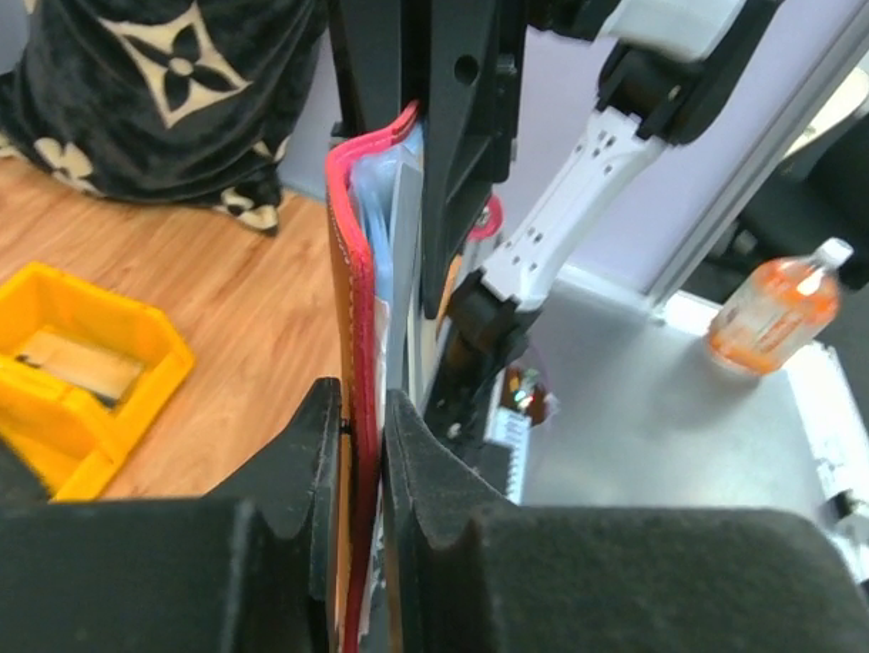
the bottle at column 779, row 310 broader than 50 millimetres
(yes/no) yes
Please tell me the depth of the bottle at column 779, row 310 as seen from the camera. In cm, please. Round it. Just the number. 78
